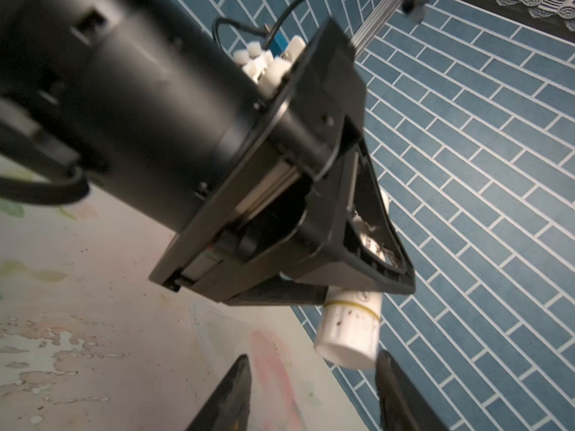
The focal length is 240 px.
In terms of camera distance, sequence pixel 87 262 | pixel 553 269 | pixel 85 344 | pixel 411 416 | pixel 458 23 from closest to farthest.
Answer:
pixel 411 416
pixel 85 344
pixel 87 262
pixel 553 269
pixel 458 23

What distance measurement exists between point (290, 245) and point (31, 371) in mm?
325

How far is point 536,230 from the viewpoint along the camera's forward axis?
0.431m

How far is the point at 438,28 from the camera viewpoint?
24.39 inches

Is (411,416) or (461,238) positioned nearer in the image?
(411,416)

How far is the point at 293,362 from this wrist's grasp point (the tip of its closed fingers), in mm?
461

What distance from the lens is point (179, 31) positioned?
6.7 centimetres

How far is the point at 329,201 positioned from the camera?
65mm

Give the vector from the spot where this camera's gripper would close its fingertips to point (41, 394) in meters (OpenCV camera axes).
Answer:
(-0.228, 0.097, 0.144)

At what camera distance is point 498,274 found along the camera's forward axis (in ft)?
1.472

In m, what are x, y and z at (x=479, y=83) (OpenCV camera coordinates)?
(0.450, -0.290, 0.541)

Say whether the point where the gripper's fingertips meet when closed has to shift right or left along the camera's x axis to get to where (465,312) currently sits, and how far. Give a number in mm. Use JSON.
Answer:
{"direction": "right", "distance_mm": 363}

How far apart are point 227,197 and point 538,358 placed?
24.78 inches

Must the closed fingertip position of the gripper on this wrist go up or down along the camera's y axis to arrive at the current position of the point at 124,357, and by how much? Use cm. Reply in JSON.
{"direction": "down", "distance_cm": 10.4}

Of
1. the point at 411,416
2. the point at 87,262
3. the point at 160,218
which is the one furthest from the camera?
the point at 87,262

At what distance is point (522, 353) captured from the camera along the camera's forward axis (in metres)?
0.405

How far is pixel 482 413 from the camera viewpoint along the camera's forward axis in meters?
0.416

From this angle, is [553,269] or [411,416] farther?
[553,269]

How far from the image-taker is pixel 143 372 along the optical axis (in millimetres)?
300

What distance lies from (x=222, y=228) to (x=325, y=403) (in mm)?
537

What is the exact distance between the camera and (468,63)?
562 millimetres

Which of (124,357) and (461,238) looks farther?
(461,238)

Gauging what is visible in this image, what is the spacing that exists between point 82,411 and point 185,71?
0.321m

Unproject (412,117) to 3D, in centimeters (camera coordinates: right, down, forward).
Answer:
(32.5, -23.4, 60.7)

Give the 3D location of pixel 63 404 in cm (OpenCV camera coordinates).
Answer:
(-20.6, 16.4, 23.9)

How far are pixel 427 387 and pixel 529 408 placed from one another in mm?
168

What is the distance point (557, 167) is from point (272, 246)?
0.659 meters
